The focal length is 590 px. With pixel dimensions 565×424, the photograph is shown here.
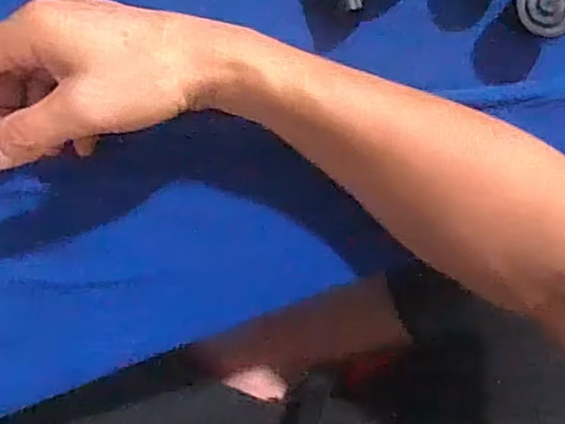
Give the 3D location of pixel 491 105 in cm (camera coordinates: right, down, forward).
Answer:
(12.5, -6.4, 33.7)

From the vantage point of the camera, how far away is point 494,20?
33.2cm

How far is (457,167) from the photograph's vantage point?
284 mm

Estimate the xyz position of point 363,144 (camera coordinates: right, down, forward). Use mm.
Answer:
(42, -35, 290)

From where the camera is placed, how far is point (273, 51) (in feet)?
0.941

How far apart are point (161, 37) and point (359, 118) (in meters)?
0.105

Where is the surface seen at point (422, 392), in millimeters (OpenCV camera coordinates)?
(112, 139, 466)

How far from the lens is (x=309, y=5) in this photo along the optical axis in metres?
0.337

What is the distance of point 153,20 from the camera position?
0.288 m

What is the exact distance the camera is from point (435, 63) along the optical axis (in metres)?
0.338

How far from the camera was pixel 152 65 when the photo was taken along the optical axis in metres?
0.279

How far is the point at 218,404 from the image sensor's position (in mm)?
521

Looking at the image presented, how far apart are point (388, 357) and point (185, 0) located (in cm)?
31.3

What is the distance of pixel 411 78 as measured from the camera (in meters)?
0.341
